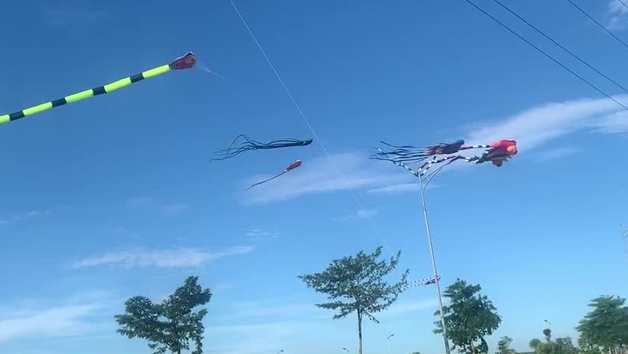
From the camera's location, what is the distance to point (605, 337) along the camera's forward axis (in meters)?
58.9

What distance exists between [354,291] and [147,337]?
9.87m

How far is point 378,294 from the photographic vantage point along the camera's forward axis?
31.3 m

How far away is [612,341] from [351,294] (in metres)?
37.0

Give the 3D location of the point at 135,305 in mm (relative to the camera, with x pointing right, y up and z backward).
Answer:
(-8347, -6007, -30274)

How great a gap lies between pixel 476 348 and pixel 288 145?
102 feet

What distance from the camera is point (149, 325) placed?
30186mm

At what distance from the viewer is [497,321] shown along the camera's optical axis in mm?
38770

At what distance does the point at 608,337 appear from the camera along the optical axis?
58.7 metres

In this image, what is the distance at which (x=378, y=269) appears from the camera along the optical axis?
3169cm

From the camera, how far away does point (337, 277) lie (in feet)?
102

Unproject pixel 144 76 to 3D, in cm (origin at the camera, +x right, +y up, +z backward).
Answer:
(-175, 104, -662)

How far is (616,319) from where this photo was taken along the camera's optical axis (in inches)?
2323

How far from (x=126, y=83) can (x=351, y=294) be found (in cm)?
2564

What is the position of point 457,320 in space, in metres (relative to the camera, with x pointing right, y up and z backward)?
(8.02, -8.06, -38.18)

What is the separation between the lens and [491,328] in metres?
38.7
